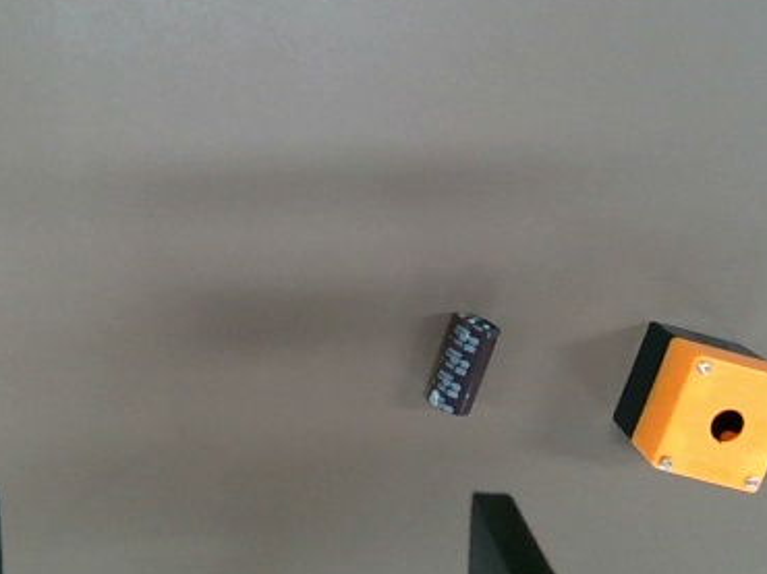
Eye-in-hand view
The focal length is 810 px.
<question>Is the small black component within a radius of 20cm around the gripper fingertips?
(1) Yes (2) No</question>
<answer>(2)</answer>
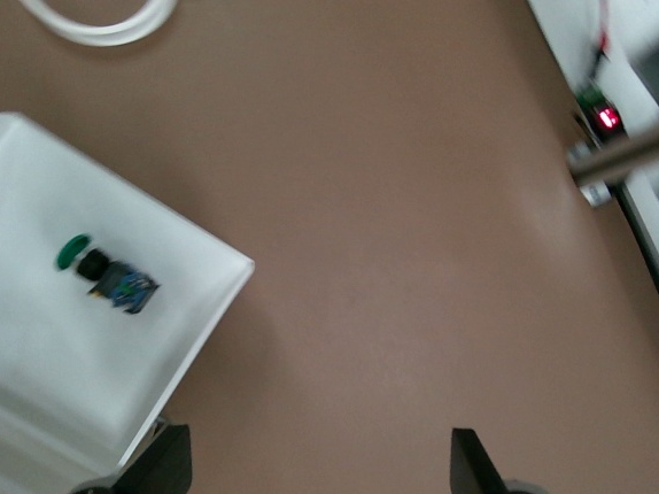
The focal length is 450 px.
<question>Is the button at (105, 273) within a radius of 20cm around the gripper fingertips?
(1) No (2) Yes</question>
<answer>(1)</answer>
